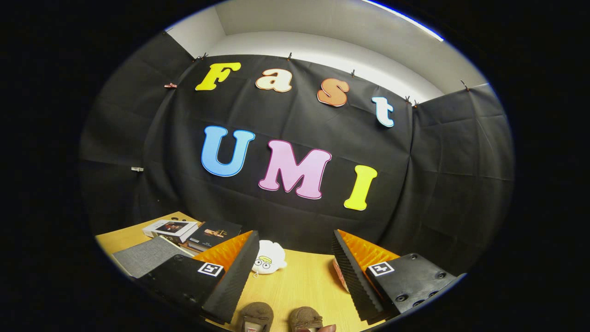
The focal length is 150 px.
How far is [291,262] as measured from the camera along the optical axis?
580 millimetres

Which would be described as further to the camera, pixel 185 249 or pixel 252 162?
pixel 252 162

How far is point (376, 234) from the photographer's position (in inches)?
35.57

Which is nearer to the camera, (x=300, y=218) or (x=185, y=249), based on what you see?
(x=185, y=249)

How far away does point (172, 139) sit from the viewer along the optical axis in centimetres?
72.3

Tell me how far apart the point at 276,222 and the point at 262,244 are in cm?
29.5

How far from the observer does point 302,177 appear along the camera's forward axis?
832 millimetres

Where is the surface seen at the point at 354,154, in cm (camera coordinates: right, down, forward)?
(33.2, -12.0, 85.5)

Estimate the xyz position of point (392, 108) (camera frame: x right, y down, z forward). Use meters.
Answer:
(0.705, -0.551, 0.885)

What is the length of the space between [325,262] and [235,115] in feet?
3.416

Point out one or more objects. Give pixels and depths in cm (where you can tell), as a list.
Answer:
- wooden table (304, 281): 44.5 cm
- grey fabric-covered storage box (146, 256)
- white plush toy (268, 259): 46.3 cm
- white carton (169, 228)

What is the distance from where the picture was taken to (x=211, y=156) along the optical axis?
2.545ft

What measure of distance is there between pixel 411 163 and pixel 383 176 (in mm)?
305

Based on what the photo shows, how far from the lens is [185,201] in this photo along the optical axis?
75.5 cm

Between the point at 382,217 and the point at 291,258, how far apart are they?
69.8 centimetres

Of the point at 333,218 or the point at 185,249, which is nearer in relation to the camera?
the point at 185,249

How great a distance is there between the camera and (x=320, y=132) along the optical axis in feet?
2.715

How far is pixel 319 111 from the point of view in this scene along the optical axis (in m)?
0.822
